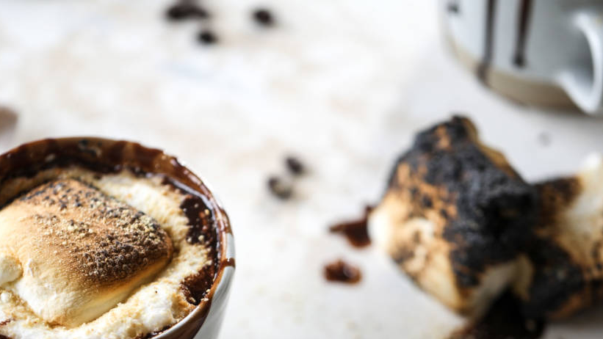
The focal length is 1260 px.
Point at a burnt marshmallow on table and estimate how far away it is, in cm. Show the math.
Location: (456, 216)
Endpoints: (438, 125), (474, 315)
Apparent span = √((474 − 438)² + (315 − 125)²) = 193 px
Physical span ≈ 6.9 cm
Distance = focal length × physical span / apparent span = 1260 × 6.9 / 193 = 45.0 cm
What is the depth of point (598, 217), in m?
0.449
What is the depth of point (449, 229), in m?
0.442
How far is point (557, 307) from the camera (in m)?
0.443
